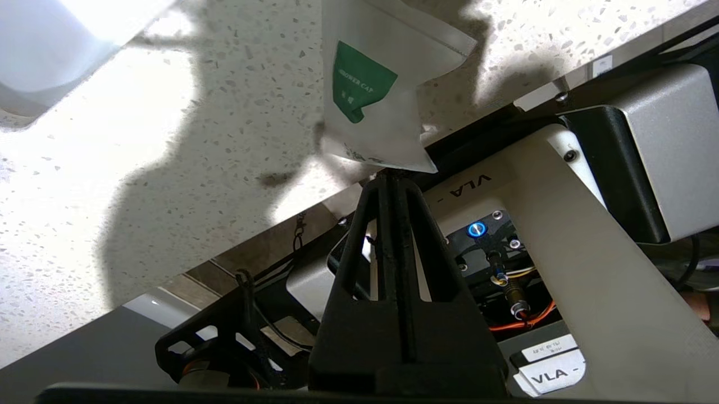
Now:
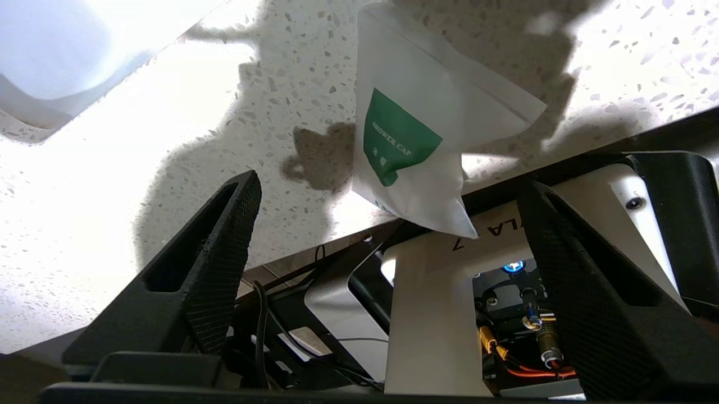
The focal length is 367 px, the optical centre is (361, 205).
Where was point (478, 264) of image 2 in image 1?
[445, 222]
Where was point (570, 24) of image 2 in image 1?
out of view
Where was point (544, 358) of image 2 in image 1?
[513, 311]
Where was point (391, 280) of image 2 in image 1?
[367, 256]
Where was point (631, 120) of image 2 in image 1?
[549, 66]
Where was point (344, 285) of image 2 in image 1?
[323, 265]
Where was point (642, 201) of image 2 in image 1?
[576, 153]
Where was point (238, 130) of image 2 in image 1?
[219, 99]
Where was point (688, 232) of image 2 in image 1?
[617, 178]
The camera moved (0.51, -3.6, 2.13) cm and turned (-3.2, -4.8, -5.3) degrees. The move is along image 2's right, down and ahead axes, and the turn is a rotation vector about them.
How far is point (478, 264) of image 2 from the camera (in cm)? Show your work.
In image 1: (445, 222)
Lens distortion: small
With the camera's turn undone = (445, 222) rotated by (3.2, 4.8, 5.3) degrees = (477, 211)
Disparity in y = 211 - 264 = -53 px
Pixels from centre = 211 - 205 = 6 px
Depth = (focal length * move down - pixels from centre * move ahead) / disparity = (367 * (-3.6) - 6 * 2.13) / (-53) = (-1321.2 - 12.78) / (-53) = -1333.98 / (-53) = 25.2 cm
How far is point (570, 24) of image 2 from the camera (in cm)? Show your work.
In image 1: out of view, so can't triangulate
Depth ≈ 12.9 cm
